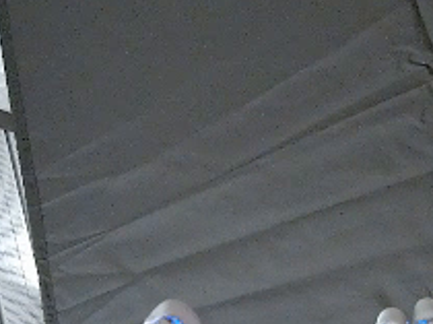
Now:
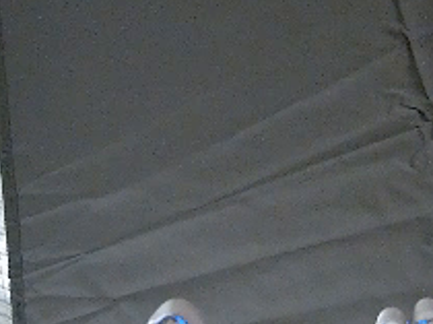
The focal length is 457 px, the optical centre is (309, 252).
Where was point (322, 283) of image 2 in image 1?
[339, 243]
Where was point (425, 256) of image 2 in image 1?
out of view
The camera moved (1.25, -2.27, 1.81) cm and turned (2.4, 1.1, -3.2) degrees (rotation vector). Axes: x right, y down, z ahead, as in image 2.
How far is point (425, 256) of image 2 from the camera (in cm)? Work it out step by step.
Match in image 1: out of view, so can't triangulate
Estimated depth ≈ 59.4 cm
